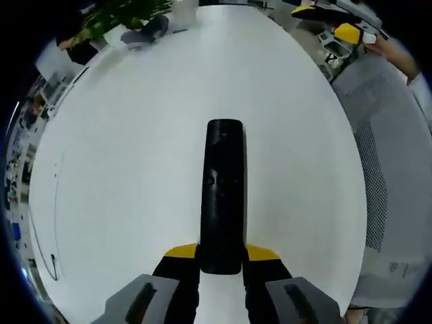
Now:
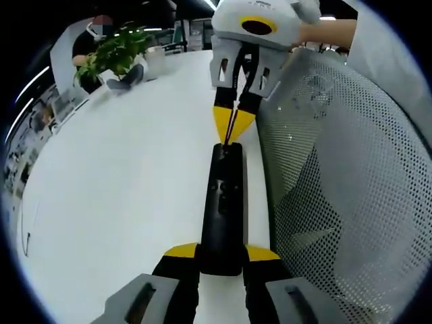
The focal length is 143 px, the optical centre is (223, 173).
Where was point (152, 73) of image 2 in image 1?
[180, 25]
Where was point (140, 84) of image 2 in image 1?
[165, 37]
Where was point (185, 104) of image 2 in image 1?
[261, 62]
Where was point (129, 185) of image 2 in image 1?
[251, 166]
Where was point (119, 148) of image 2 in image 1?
[198, 110]
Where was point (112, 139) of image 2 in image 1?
[171, 98]
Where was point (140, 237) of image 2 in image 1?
[288, 226]
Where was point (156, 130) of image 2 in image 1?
[249, 90]
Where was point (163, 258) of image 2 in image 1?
on the gripper
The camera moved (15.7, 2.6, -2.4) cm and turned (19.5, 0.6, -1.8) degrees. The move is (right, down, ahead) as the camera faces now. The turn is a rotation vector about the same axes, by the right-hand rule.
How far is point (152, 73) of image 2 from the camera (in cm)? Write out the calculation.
In image 1: (180, 25)
Lens distortion: too large to triangulate
Depth ≈ 41.9 cm
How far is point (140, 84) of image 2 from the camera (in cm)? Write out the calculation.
In image 1: (165, 37)
Lens distortion: too large to triangulate
Depth ≈ 41.4 cm
